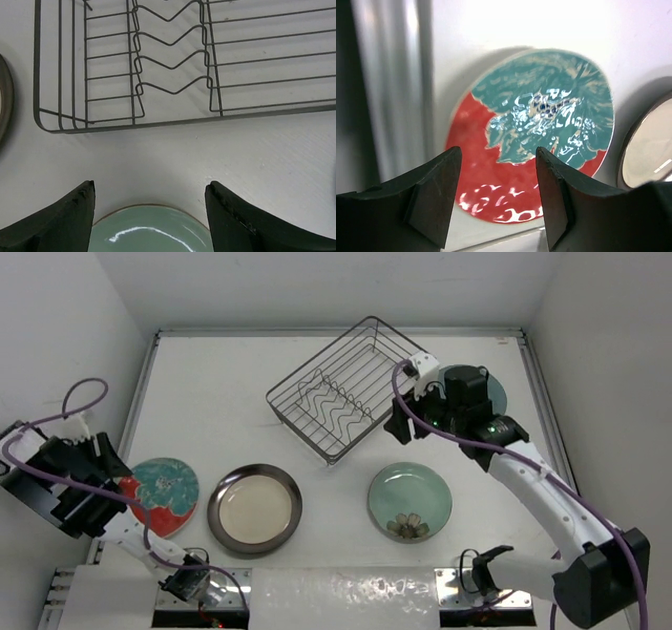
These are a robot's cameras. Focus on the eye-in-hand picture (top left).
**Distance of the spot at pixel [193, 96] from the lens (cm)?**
Looks like 37.3 cm.

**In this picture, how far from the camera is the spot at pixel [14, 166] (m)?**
0.369 m or so.

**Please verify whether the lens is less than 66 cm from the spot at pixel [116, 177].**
Yes.

